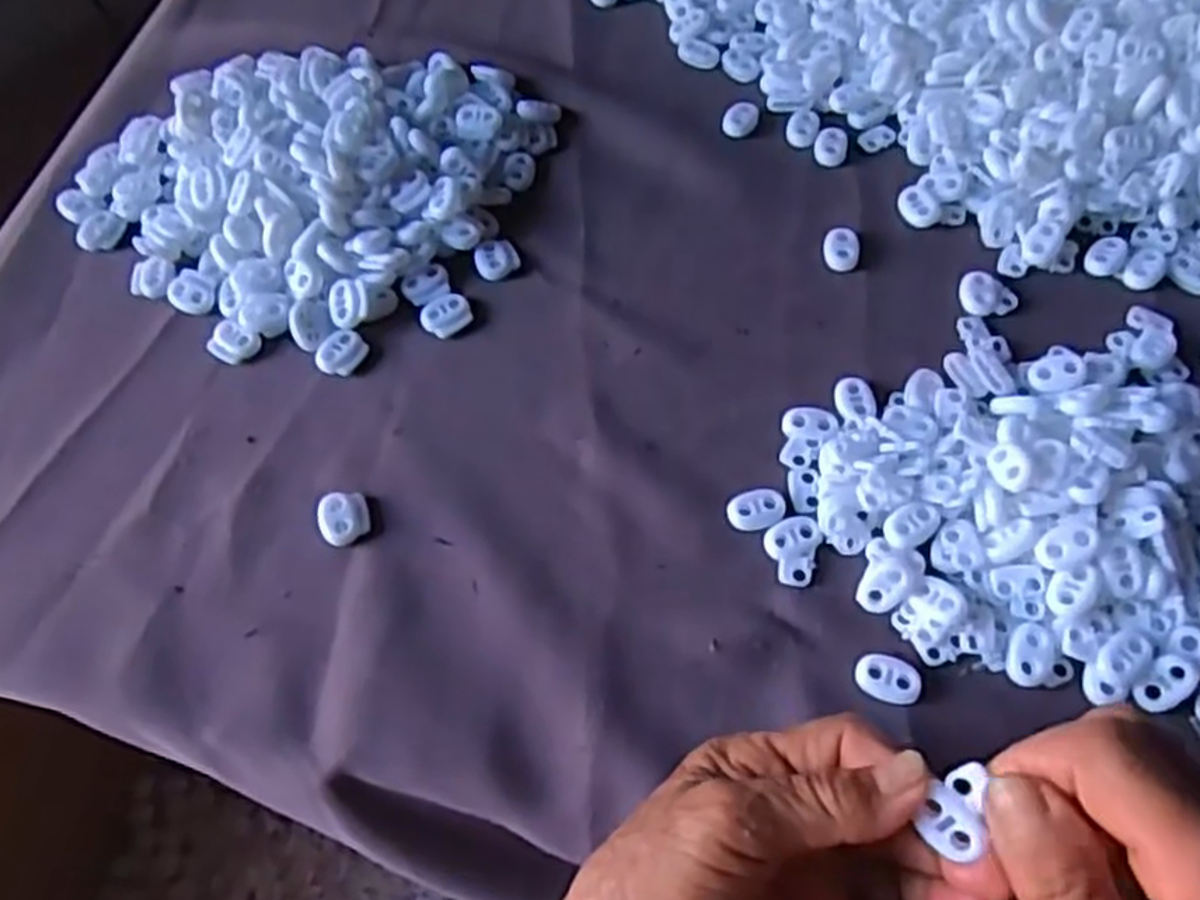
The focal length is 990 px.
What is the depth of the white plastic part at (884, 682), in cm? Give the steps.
Edges: (854, 668), (922, 691)
True size ≈ 2.5 cm
Size in pixels = √((922 - 854)² + (691 - 668)²) = 72 px
Depth = focal length · true size / size in pixels = 990 · 2.5 / 72 = 34.4 cm
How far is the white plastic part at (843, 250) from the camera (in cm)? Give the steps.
Edges: (841, 227), (841, 273)
True size ≈ 2.1 cm
Size in pixels = 273 - 227 = 46 px
Depth = focal length · true size / size in pixels = 990 · 2.1 / 46 = 45.2 cm
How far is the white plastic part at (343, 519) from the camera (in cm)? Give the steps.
Edges: (343, 492), (343, 547)
True size ≈ 2.2 cm
Size in pixels = 547 - 492 = 55 px
Depth = focal length · true size / size in pixels = 990 · 2.2 / 55 = 39.6 cm
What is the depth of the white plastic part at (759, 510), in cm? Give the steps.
Edges: (726, 510), (786, 510)
True size ≈ 2.3 cm
Size in pixels = 786 - 726 = 60 px
Depth = focal length · true size / size in pixels = 990 · 2.3 / 60 = 38.0 cm
